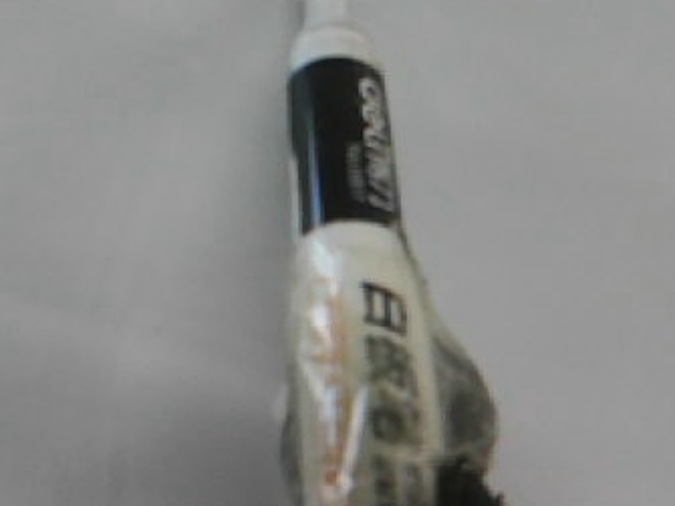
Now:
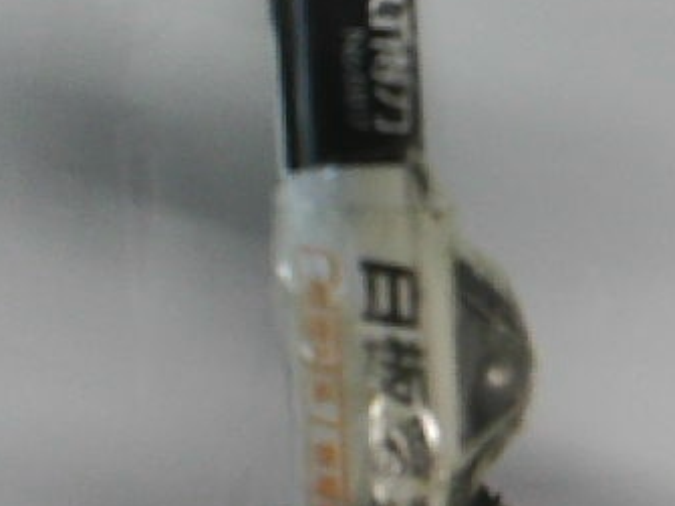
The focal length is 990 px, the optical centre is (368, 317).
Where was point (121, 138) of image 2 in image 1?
[190, 485]
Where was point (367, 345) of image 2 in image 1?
moved
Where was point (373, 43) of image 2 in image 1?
moved
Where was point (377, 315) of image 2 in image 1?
moved
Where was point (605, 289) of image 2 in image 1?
out of view
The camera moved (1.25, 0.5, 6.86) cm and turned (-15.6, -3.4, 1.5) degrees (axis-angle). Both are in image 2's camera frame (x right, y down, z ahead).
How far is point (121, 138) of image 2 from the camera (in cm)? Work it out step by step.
Same point in image 1: (190, 485)
Lens distortion: small
Corrected for the turn = (190, 485) rotated by (15.6, 3.4, -1.5) degrees = (253, 217)
Shift in x = 253 - 121 = 132 px
Pixels from centre = 253 - 368 = -115 px
Depth = (focal length * move right - pixels from centre * move ahead) / shift = (990 * 1.25 - (-115) * 6.86) / 132 = (1237.5 - (-788.9)) / 132 = 2026.4 / 132 = 15.4 cm
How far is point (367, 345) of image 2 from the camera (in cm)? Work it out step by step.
Same point in image 1: it moved, so can't triangulate
Depth by eye ≈ 9.7 cm
